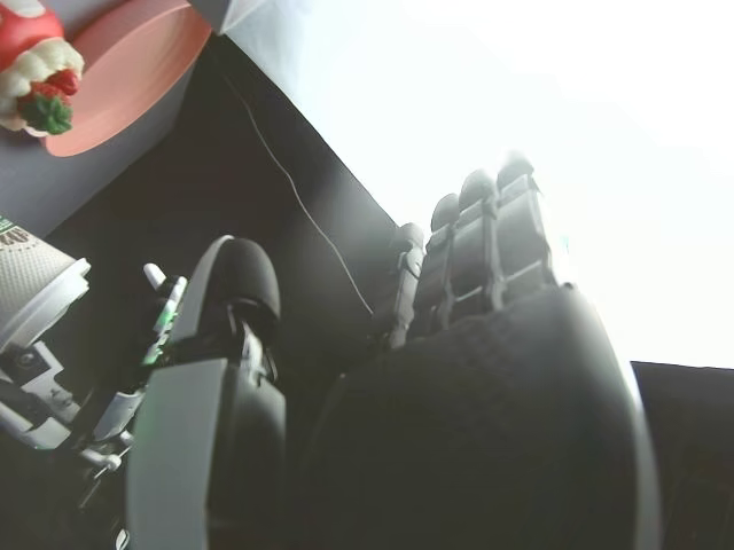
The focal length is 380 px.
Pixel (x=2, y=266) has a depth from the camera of 26.8 cm.
